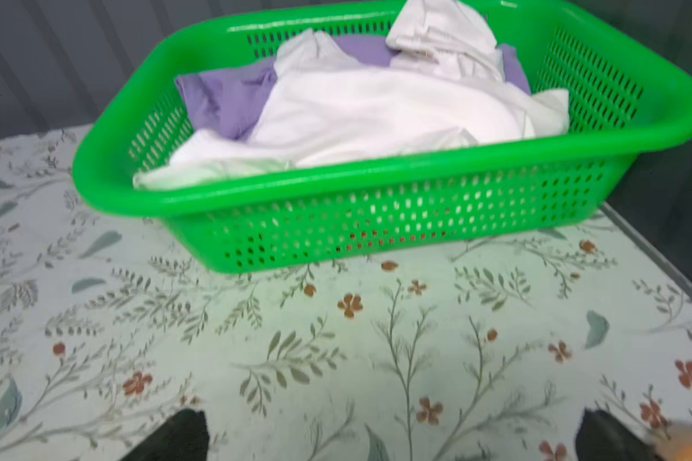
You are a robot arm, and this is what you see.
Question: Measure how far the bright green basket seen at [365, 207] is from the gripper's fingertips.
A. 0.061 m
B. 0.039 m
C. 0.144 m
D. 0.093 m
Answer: C. 0.144 m

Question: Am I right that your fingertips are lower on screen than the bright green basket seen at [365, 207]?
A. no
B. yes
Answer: B. yes

